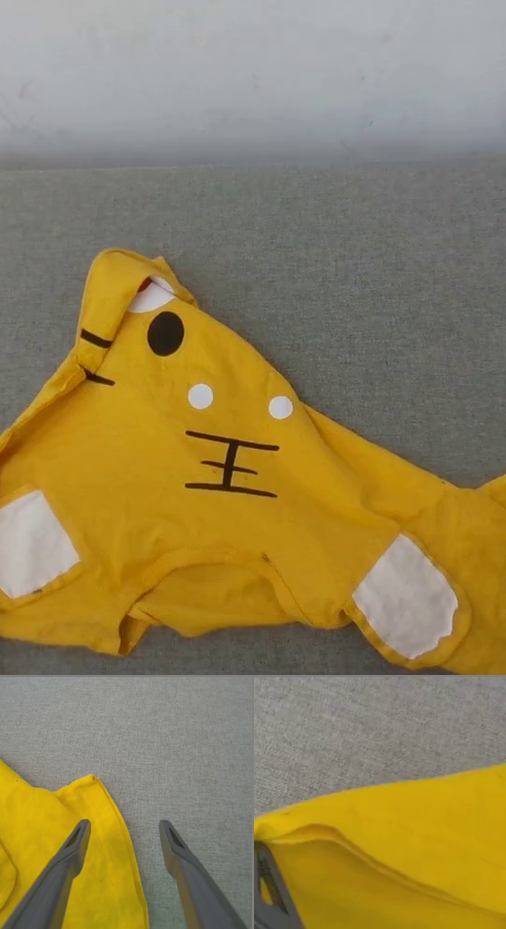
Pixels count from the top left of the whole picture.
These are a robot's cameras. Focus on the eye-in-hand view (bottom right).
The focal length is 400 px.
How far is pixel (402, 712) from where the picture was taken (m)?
Approx. 0.159 m
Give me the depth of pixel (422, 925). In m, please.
Approx. 0.127 m
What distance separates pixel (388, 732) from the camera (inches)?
Approx. 6.0 in
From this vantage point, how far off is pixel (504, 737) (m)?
Approx. 0.170 m
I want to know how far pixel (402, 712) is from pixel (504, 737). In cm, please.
Approx. 4.0 cm
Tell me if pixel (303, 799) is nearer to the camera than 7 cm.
No
